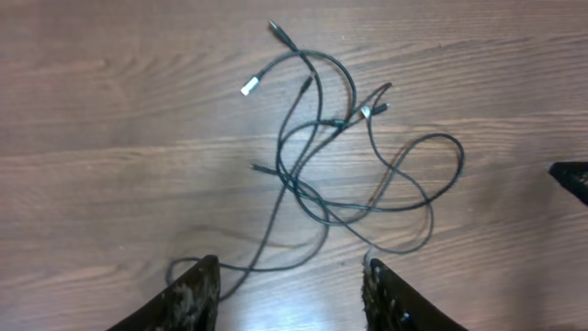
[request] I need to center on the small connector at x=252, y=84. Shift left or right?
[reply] left
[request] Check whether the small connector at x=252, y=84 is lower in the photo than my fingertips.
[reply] no
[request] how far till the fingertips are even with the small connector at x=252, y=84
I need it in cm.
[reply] 36.3
